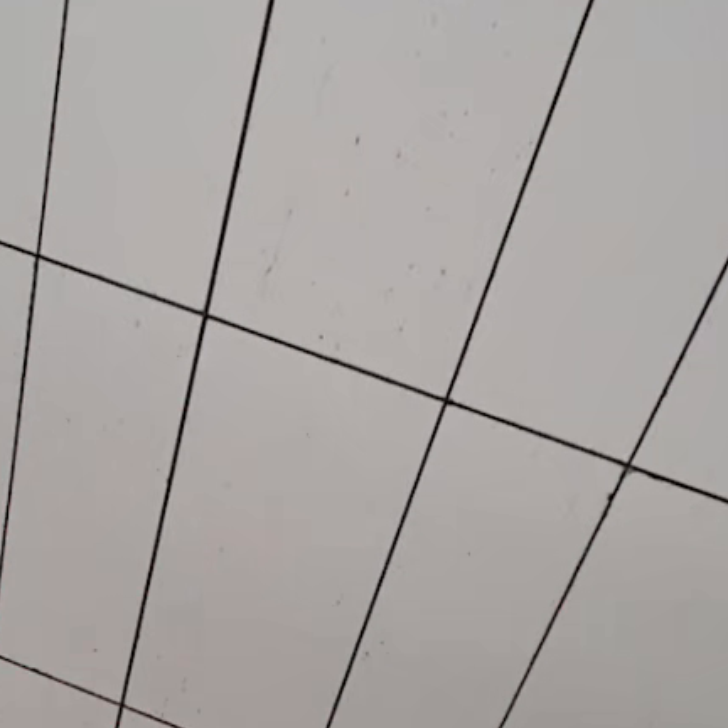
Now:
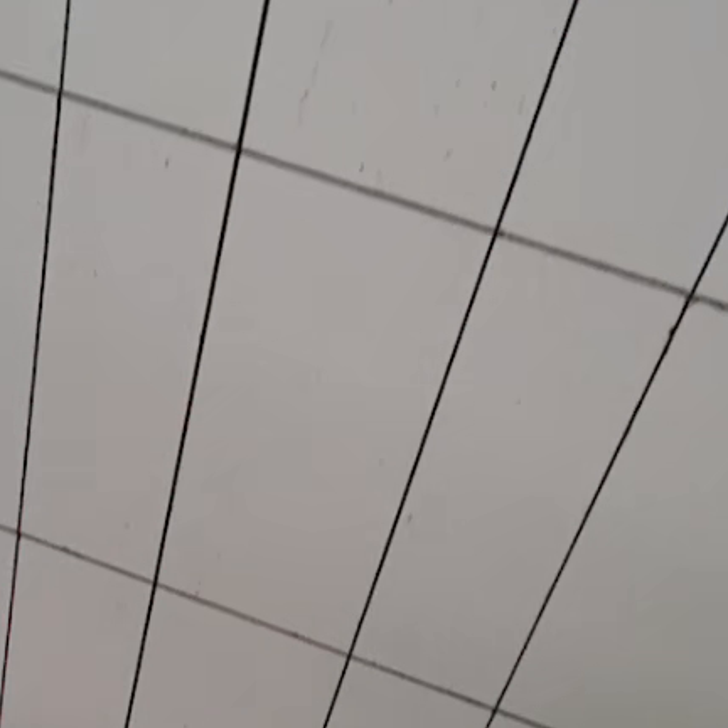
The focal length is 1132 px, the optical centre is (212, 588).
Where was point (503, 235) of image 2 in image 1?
[453, 404]
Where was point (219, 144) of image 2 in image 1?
[187, 310]
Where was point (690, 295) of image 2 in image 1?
[626, 466]
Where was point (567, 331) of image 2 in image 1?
[513, 492]
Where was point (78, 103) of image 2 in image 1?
[54, 267]
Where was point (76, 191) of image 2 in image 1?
[51, 344]
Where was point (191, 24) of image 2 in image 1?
[161, 202]
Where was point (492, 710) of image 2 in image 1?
out of view
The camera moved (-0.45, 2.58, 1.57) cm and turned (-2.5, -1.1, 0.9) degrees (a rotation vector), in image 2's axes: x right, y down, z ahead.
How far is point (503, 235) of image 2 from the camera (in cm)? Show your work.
In image 1: (453, 404)
Lens distortion: small, but non-square pixels can throw off triangulation
Depth by eye ≈ 32.3 cm
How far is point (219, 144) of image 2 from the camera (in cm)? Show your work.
In image 1: (187, 310)
Lens distortion: small, but non-square pixels can throw off triangulation
Depth by eye ≈ 33.5 cm
